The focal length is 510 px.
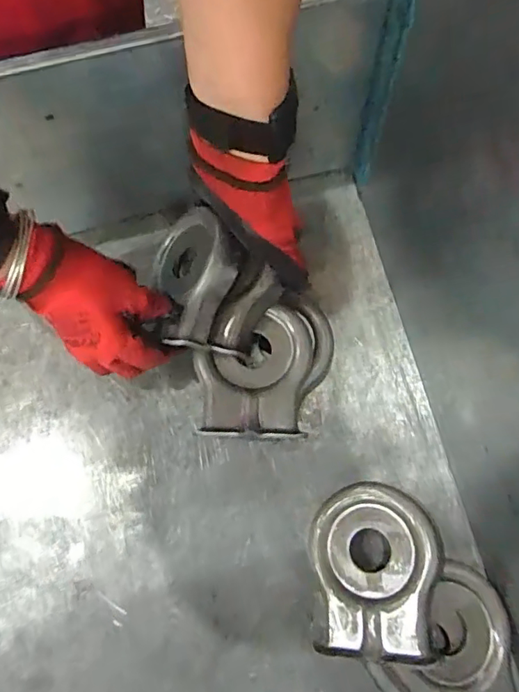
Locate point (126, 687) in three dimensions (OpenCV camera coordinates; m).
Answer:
(-0.103, 0.265, 0.396)

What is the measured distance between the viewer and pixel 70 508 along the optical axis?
0.44m

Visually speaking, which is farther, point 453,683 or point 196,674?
point 196,674

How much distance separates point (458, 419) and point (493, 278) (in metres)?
0.14

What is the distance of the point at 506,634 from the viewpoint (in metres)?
0.37

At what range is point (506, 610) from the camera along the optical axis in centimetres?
37.7

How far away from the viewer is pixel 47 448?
45.1 centimetres

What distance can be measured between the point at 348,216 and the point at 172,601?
37.9 cm

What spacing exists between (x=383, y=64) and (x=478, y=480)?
0.31m

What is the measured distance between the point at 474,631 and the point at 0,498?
0.40 meters

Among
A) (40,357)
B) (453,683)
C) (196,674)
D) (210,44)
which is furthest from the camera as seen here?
(40,357)

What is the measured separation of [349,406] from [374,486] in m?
0.08

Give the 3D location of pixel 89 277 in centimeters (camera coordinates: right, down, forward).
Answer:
(-11.5, -4.6, 34.4)

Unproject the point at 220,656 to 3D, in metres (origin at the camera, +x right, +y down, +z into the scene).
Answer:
(-0.031, 0.245, 0.404)

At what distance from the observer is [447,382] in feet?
1.30

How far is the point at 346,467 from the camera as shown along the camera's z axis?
442 millimetres

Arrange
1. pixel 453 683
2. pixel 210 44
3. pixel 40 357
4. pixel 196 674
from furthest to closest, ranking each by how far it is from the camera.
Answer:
pixel 40 357 > pixel 196 674 > pixel 453 683 > pixel 210 44

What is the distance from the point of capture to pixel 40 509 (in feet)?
1.44

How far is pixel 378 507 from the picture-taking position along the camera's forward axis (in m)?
0.39

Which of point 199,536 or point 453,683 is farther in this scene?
point 199,536

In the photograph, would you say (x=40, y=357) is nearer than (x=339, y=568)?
No

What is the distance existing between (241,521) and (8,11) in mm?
446

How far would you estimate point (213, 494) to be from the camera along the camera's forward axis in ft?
1.45
